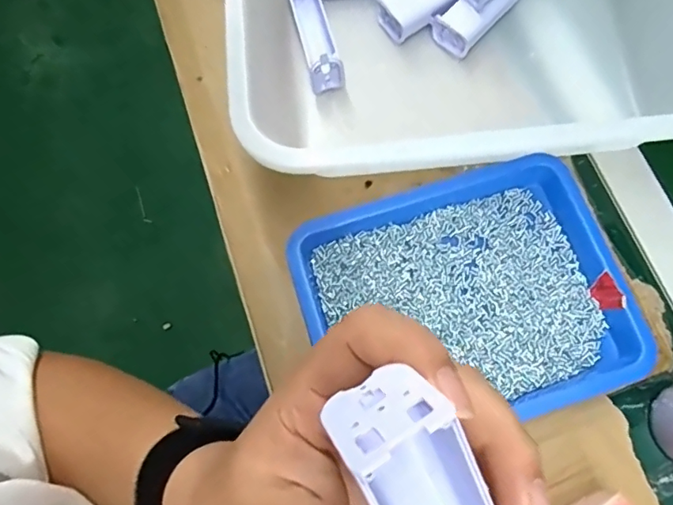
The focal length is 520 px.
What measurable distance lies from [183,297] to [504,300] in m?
0.978

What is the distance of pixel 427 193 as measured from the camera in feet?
1.254

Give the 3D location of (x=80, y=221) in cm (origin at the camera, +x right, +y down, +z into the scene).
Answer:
(-91.5, -11.2, 192.7)

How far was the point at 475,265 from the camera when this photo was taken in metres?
0.381

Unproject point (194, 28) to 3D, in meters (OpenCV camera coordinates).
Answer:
(-0.124, -0.197, 0.467)

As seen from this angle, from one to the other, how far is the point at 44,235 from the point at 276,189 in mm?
1762

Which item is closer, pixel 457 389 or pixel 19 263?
pixel 457 389

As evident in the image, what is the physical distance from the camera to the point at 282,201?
0.413m

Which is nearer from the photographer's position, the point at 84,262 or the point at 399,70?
the point at 399,70

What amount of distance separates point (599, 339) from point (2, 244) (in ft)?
6.568

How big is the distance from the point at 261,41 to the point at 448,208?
0.599 feet

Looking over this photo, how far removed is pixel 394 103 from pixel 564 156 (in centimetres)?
15.3

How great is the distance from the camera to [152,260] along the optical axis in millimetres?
1244

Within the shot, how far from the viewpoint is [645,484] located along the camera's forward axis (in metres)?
0.327

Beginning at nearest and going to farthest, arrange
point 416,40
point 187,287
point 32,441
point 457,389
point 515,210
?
point 457,389 < point 32,441 < point 515,210 < point 416,40 < point 187,287

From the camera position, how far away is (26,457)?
0.912 ft

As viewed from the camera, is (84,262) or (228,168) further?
(84,262)

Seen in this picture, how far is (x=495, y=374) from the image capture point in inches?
13.66

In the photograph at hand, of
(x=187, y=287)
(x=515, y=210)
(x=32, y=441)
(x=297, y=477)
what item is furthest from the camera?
(x=187, y=287)

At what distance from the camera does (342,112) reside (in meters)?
0.456

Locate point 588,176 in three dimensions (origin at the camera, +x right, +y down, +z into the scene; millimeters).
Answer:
(205, -62, 409)

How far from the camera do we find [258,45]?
14.59 inches
